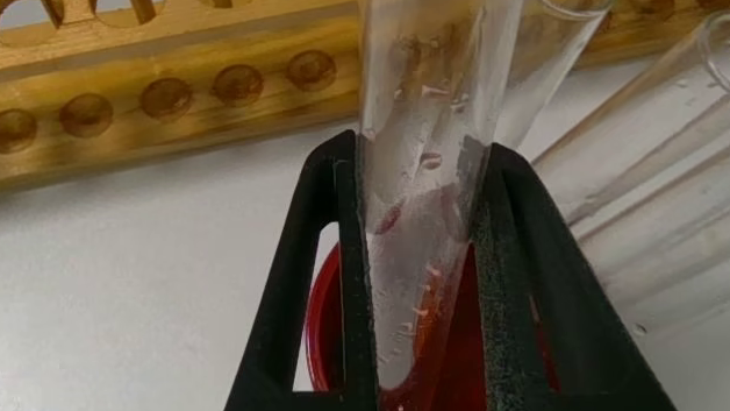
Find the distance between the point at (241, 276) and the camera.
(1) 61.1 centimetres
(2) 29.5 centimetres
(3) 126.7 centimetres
2
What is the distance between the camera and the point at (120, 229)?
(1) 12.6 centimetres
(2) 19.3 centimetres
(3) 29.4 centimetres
3
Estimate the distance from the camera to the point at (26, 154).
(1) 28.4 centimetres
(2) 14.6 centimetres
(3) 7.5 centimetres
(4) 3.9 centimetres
1
